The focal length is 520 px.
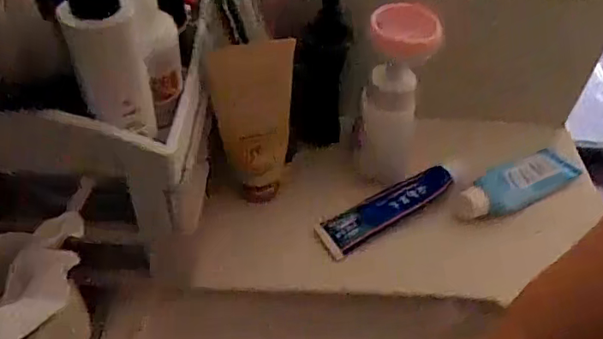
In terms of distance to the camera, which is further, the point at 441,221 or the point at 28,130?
the point at 441,221

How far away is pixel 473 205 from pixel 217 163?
0.253m

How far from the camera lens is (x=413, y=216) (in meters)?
0.515

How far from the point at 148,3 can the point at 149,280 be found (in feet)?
0.725

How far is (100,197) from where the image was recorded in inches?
15.27

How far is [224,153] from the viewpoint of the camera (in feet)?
1.582

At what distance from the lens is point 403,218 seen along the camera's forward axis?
51.2 centimetres

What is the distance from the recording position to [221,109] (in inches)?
17.80

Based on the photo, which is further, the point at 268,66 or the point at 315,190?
the point at 315,190

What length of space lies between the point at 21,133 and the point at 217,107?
16.0 cm

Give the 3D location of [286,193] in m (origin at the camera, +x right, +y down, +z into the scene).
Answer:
(-0.015, 0.024, 0.534)

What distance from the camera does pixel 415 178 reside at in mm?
543

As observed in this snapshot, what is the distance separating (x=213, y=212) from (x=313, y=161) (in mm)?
118

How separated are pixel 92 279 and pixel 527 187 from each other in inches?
16.66

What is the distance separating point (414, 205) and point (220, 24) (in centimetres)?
25.7

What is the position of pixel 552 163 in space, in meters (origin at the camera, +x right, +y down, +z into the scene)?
(0.270, -0.007, 0.564)

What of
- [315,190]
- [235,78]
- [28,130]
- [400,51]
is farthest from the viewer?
[315,190]

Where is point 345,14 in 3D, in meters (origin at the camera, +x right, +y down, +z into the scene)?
(0.042, -0.146, 0.495)

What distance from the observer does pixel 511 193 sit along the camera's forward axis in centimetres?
53.3

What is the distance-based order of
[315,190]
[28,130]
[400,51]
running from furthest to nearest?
[315,190], [400,51], [28,130]

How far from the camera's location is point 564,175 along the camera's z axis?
1.831 feet

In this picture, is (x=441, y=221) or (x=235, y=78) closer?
(x=235, y=78)

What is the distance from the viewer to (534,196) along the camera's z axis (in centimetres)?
54.3
